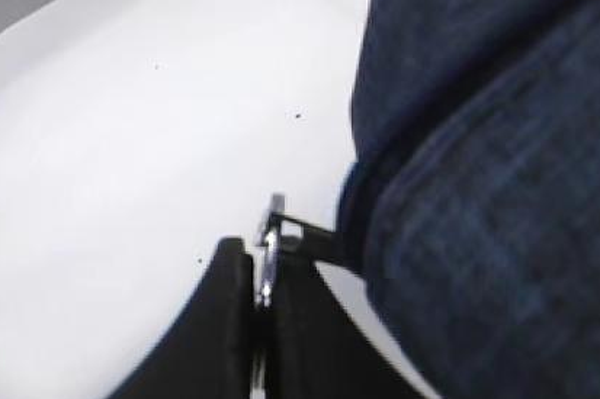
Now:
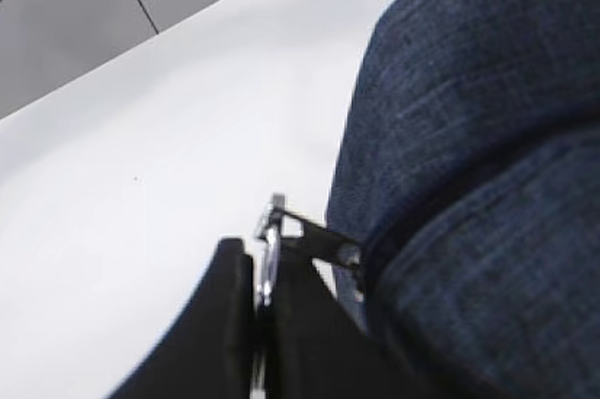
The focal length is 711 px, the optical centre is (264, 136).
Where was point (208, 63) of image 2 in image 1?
out of view
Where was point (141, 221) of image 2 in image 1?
[160, 109]
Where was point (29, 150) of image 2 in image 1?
[40, 51]
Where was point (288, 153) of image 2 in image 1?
[312, 31]
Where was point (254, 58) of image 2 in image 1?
out of view
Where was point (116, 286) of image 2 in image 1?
[138, 172]
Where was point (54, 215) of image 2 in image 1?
[69, 110]
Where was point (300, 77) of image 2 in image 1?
out of view
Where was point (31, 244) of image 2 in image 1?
[47, 139]
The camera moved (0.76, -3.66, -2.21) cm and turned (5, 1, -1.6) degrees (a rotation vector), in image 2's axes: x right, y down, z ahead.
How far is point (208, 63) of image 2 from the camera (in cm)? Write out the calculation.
Match in image 1: out of view, so can't triangulate
Depth ~ 61.1 cm
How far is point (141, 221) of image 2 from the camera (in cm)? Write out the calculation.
Match in image 1: (160, 109)
Lens distortion: small
With the camera's turn undone = (160, 109) rotated by (-5, -1, 1.6) degrees = (147, 168)
Shift in y = 168 - 221 = -53 px
Pixels from centre = 168 - 136 = 32 px
Depth = (focal length * move down - pixels from centre * move ahead) / shift = (711 * (-3.66) - 32 * (-2.21)) / (-53) = (-2602.26 - (-70.72)) / (-53) = -2531.54 / (-53) = 47.8 cm
